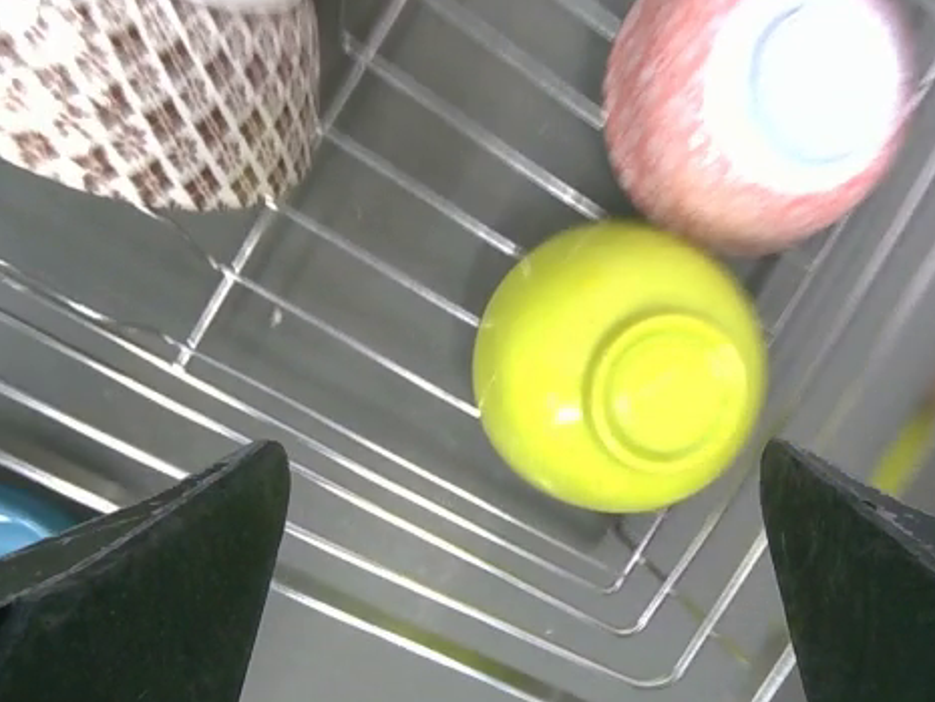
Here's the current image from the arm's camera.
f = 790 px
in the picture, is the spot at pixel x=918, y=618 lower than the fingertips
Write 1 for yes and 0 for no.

1

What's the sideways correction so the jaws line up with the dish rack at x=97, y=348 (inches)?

left: 6.5

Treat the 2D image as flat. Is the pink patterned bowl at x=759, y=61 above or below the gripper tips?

above

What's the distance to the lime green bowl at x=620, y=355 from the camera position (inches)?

10.0

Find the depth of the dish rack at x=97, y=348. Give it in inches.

11.7

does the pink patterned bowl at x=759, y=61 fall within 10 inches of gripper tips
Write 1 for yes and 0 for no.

1

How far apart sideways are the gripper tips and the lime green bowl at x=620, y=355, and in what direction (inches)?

right: 1.1

